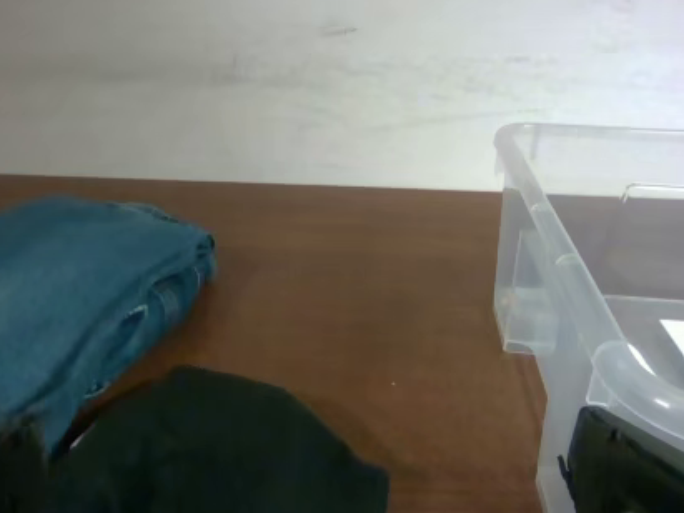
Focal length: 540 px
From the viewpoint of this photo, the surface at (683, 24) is 0.53 metres away.
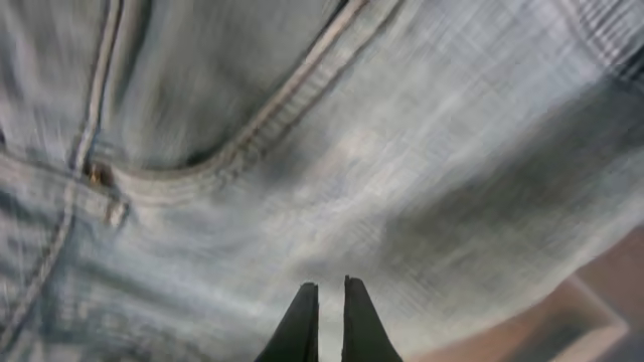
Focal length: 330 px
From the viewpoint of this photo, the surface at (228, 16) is 0.13 metres away.
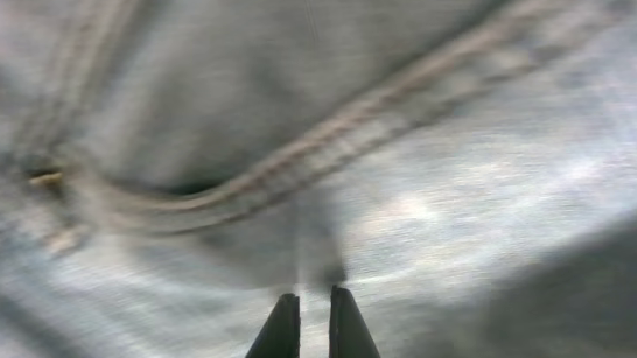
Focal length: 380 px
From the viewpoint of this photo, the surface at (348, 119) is 0.09 metres away.
